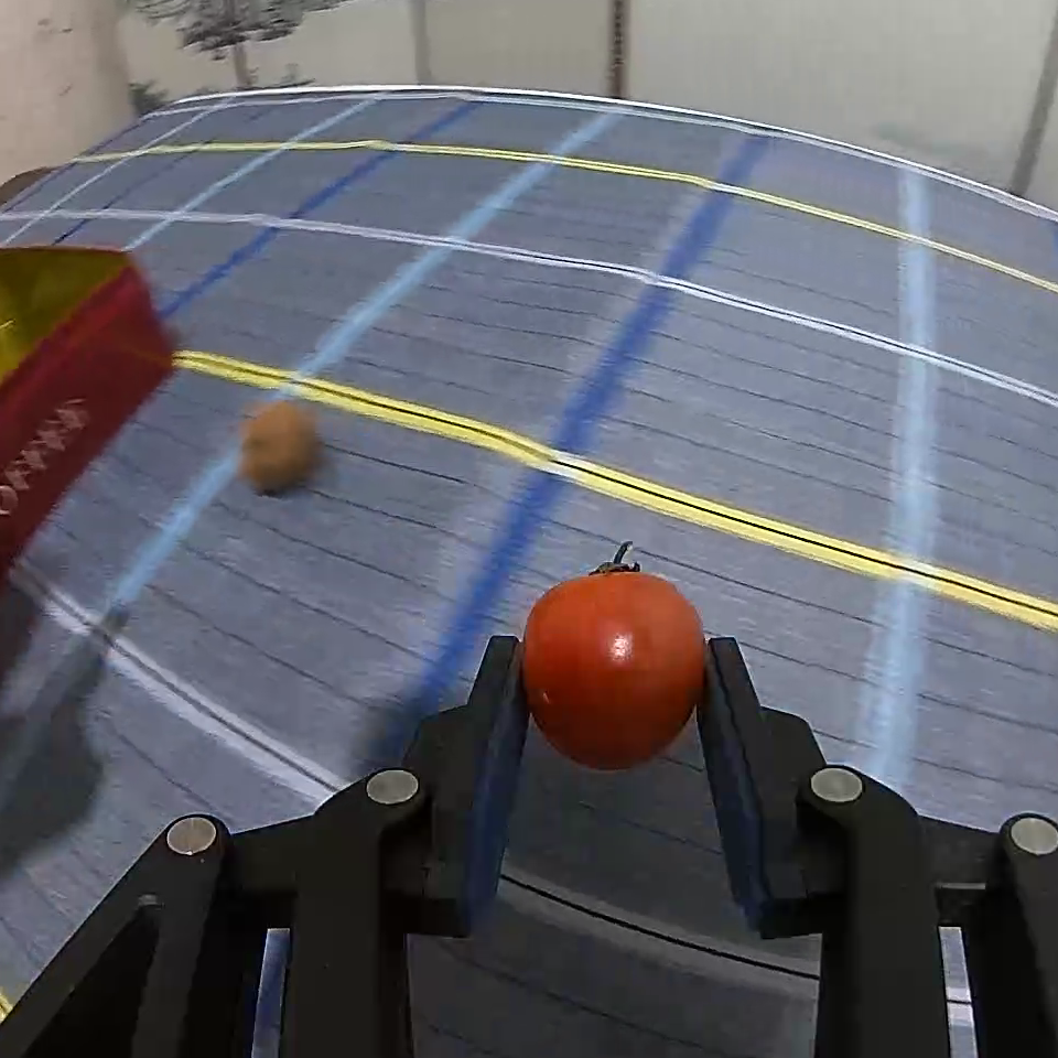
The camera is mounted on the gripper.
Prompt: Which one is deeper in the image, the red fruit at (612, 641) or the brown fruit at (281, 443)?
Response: brown fruit

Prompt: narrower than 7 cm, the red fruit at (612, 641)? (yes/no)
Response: yes

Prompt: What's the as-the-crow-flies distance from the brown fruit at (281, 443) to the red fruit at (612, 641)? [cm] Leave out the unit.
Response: 12.6

